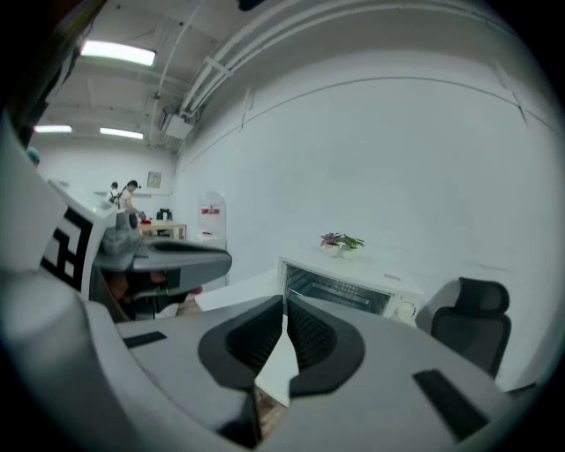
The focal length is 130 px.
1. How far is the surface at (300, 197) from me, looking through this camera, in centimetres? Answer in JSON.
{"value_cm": 87.3}
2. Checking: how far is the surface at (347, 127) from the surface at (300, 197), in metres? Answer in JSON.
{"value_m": 0.548}
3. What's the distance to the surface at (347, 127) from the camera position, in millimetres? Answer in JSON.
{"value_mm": 668}
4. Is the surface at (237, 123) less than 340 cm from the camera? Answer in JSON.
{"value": true}
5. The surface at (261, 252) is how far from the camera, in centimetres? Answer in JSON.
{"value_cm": 109.8}
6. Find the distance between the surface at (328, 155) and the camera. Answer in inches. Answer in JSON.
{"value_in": 29.5}
